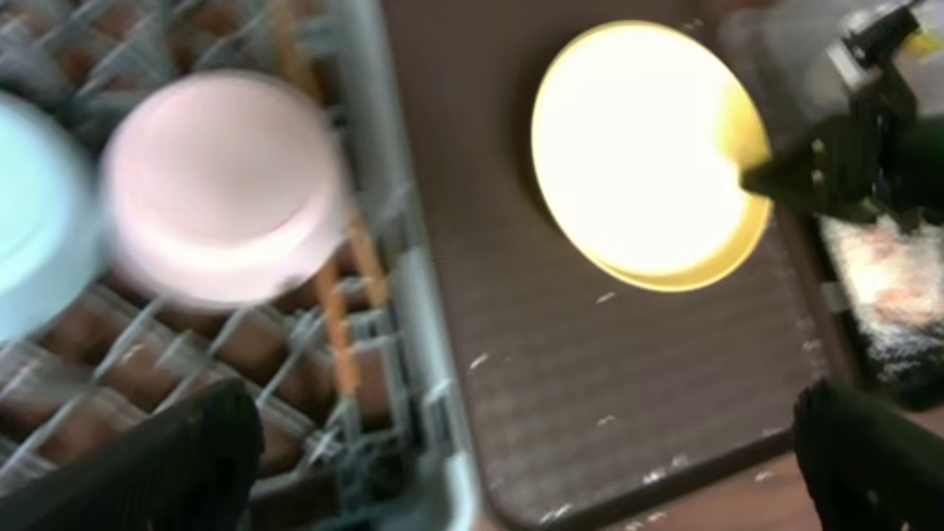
1. Suppose the image were accidentally flipped left-to-right. On which side of centre would the white bowl seen at column 13, row 218 then be, right or left?
Right.
2. Does the left side of the frame lie nearer to the white bowl seen at column 13, row 218 than the right side does?
Yes.
